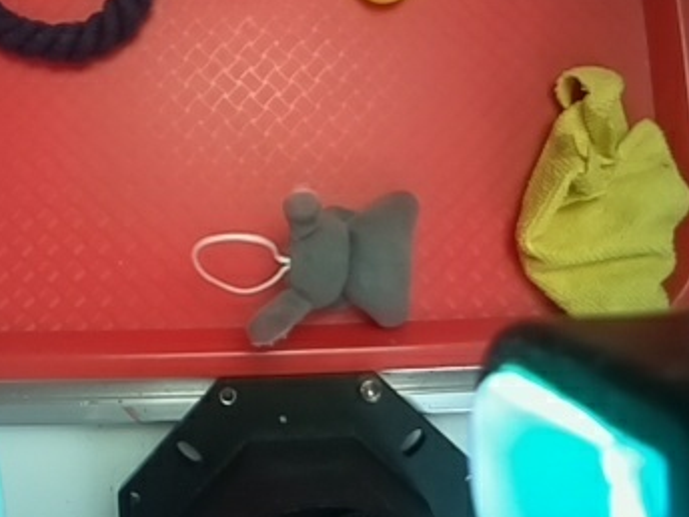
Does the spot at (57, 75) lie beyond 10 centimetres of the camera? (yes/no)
Yes

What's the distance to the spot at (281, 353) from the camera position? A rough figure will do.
Approximately 28 centimetres

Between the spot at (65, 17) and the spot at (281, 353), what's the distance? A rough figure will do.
Approximately 18 centimetres

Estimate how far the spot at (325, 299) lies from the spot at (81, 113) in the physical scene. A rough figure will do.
Approximately 13 centimetres

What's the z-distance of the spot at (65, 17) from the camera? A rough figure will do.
Approximately 27 centimetres

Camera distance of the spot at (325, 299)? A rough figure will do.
Approximately 28 centimetres

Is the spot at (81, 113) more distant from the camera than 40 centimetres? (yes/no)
No

